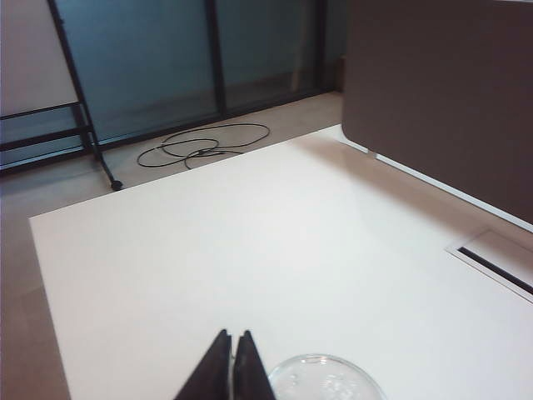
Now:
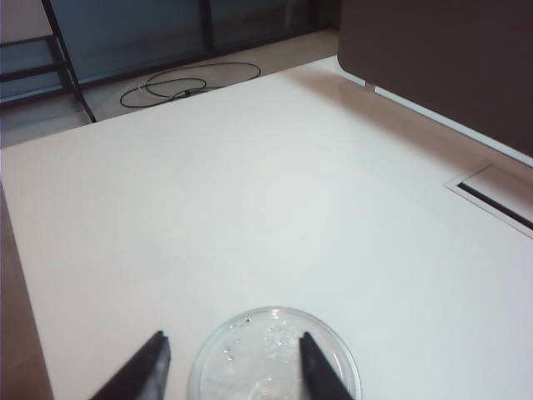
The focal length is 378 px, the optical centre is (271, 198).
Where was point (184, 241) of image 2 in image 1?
[203, 305]
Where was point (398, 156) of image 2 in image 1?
[401, 221]
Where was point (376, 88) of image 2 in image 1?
[377, 155]
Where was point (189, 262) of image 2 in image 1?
[208, 326]
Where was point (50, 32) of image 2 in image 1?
[75, 100]
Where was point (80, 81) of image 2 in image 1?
[100, 142]
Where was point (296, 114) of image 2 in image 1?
[305, 181]
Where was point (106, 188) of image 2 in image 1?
[131, 254]
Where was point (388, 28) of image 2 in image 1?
[387, 105]
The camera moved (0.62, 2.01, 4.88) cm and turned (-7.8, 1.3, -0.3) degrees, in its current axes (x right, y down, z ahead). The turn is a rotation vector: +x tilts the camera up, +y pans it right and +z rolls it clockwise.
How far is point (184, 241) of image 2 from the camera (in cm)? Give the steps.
Match in image 1: (203, 305)
Lens distortion: small
Corrected for the turn = (203, 305) rotated by (7.8, -1.3, 0.3) degrees = (196, 251)
Shift in x = 196 - 184 = 12 px
Pixels from centre = 196 - 271 = -75 px
Depth = (focal length × move right - pixels from centre × move ahead) / shift = (378 × 0.62 - (-75) × 4.88) / 12 = (234.36 - (-366)) / 12 = 600.36 / 12 = 50.0 cm
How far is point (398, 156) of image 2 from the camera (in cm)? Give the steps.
Match in image 1: (401, 221)
Lens distortion: small
Corrected for the turn = (401, 221) rotated by (7.8, -1.3, 0.3) degrees = (392, 170)
Shift in y = 170 - 156 = 14 px
Pixels from centre = 170 - 198 = -28 px
Depth = (focal length × move down - pixels from centre × move ahead) / shift = (378 × 2.01 - (-28) × 4.88) / 14 = (759.78 - (-136.64)) / 14 = 896.42 / 14 = 64.0 cm
